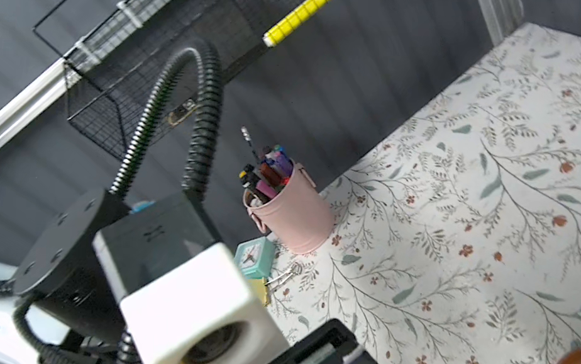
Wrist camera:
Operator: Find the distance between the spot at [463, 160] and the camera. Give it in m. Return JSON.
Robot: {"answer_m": 0.581}
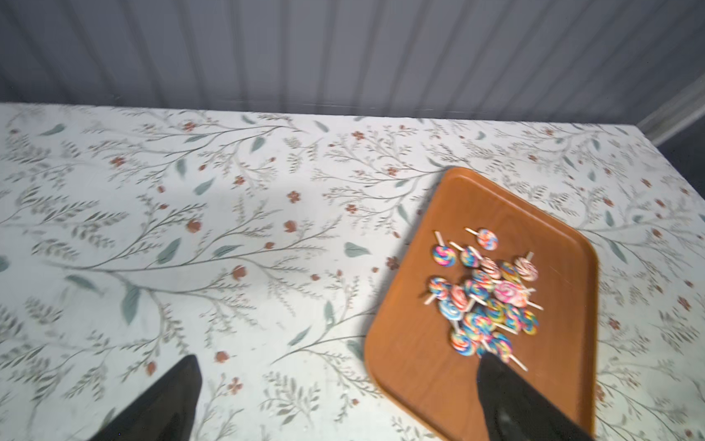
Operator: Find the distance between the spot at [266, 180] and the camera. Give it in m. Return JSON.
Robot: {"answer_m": 0.349}
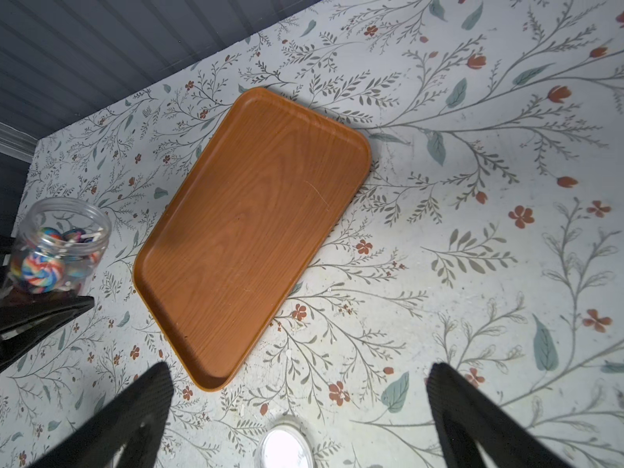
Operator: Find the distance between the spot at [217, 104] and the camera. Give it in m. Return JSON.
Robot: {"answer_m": 0.390}
